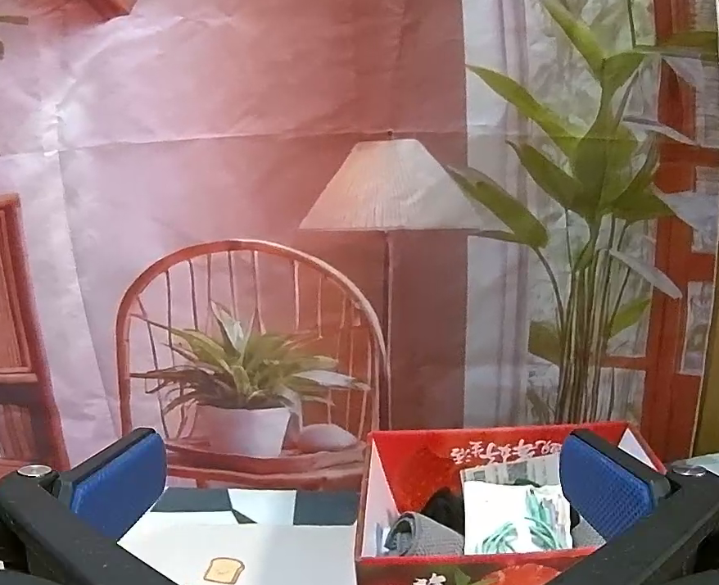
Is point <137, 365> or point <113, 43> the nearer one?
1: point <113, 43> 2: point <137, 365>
1
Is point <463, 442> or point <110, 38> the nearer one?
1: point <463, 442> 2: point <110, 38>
1
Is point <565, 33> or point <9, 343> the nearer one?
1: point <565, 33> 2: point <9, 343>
1
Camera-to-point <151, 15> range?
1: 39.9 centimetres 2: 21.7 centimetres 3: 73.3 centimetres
3
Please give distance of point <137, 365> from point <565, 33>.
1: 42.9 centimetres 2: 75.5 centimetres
2
